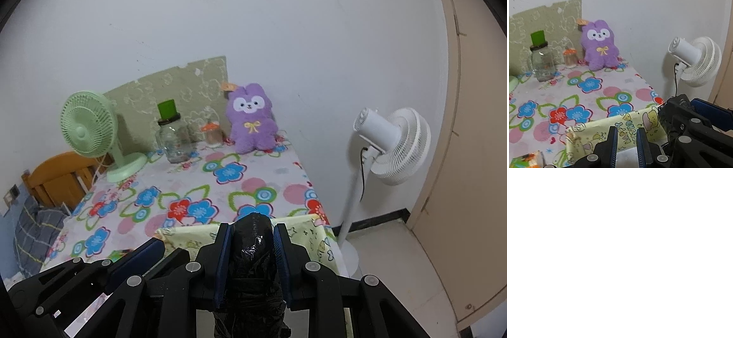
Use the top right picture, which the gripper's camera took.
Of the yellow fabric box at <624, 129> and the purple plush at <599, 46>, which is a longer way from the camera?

The purple plush

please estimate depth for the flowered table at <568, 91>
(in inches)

16.4 in

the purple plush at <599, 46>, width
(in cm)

12.1 cm

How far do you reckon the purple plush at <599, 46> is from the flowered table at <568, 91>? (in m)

0.207 m

